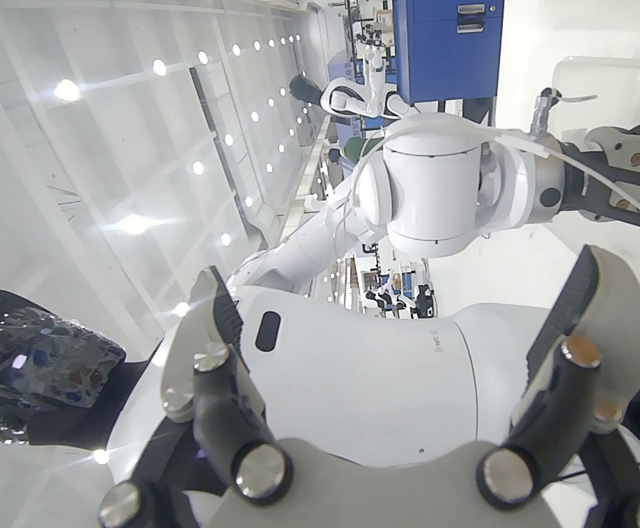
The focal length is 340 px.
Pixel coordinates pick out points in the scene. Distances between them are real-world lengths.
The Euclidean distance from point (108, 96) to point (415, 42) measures 14 feet.
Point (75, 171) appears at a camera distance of 12 feet.
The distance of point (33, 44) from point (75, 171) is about 4 feet.
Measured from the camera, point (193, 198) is 18 feet away.
